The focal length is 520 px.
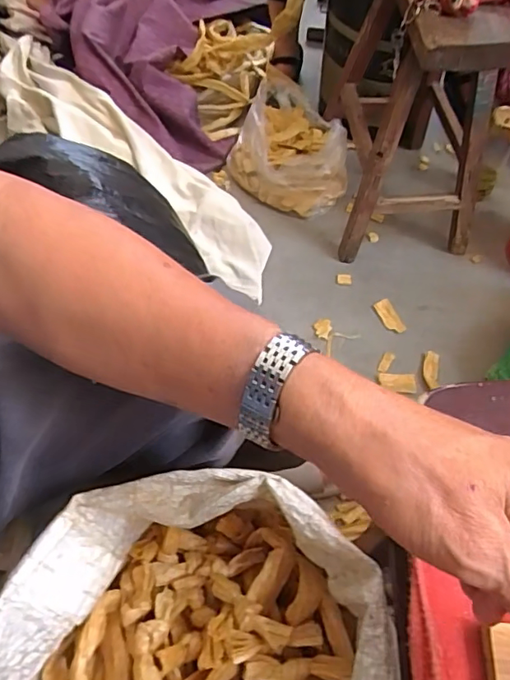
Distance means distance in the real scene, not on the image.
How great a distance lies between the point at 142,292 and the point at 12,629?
0.864ft

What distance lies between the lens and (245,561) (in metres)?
0.472

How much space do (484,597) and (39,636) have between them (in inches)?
11.98

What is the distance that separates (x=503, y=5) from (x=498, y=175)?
0.471 m

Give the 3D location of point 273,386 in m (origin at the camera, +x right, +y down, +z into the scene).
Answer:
(0.008, 0.020, 0.228)

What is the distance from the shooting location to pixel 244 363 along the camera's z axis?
236 mm

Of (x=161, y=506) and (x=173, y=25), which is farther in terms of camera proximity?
(x=173, y=25)

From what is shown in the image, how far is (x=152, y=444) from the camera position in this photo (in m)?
0.407

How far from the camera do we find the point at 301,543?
16.02 inches

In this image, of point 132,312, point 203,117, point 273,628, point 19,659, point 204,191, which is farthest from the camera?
point 203,117

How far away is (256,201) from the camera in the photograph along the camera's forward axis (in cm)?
113.0

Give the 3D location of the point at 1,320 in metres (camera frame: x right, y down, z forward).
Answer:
(-0.137, -0.011, 0.287)

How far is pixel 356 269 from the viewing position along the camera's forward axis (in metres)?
1.042

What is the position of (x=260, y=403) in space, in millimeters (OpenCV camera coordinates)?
(3, 28, 234)

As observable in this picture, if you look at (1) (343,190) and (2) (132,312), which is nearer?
(2) (132,312)

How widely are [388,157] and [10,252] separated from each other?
75.7cm

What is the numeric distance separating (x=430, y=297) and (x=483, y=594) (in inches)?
31.93

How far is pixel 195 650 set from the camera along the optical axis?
0.423m

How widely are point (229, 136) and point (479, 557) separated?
1.177m

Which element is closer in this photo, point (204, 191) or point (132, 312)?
point (132, 312)

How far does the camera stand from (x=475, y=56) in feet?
2.328

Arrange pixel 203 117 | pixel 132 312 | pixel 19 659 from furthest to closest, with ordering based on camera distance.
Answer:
1. pixel 203 117
2. pixel 19 659
3. pixel 132 312

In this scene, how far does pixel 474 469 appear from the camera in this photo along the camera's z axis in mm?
200
